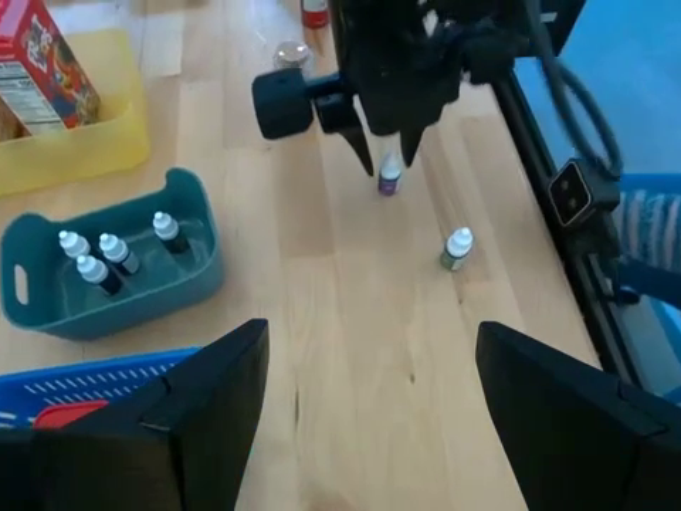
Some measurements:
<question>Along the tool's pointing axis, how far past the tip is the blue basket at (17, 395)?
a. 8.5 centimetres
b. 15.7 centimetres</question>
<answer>b. 15.7 centimetres</answer>
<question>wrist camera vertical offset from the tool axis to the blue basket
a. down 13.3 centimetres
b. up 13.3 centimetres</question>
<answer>a. down 13.3 centimetres</answer>
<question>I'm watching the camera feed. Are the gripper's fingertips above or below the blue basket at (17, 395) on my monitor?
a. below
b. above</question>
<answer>b. above</answer>
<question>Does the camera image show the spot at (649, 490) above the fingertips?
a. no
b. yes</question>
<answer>a. no</answer>
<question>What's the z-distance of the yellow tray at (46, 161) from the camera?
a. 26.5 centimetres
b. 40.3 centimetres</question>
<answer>b. 40.3 centimetres</answer>
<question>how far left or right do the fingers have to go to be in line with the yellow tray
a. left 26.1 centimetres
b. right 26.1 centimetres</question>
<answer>a. left 26.1 centimetres</answer>
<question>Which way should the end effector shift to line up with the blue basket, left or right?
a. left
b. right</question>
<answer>a. left</answer>
